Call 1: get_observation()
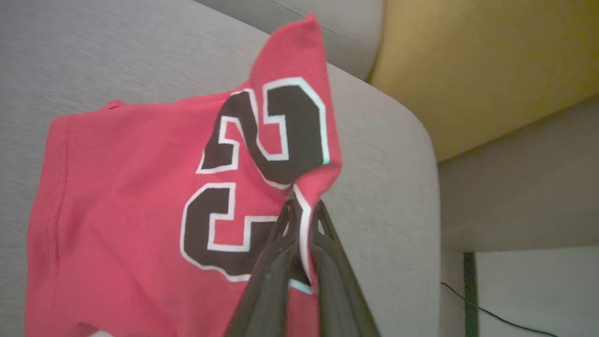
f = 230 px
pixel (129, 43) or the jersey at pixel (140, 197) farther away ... Pixel (129, 43).
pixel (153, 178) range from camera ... 18.4 cm.
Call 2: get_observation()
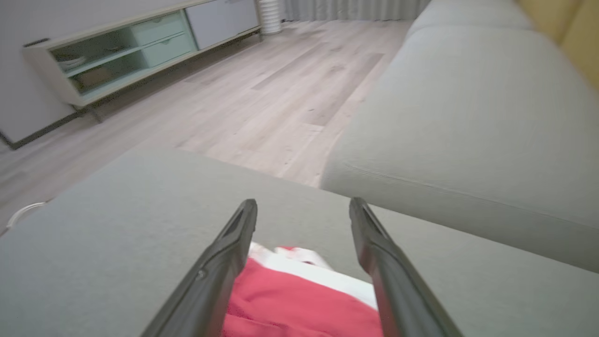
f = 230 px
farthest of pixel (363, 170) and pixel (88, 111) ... Pixel (88, 111).
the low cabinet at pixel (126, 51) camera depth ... 153.6 cm.
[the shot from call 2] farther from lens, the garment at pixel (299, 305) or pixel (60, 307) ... Pixel (60, 307).
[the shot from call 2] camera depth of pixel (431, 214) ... 39.6 cm.
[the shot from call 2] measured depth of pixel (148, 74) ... 168.1 cm.
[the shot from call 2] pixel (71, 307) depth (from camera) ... 24.4 cm.
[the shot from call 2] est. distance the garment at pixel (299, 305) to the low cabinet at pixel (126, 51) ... 208.1 cm.
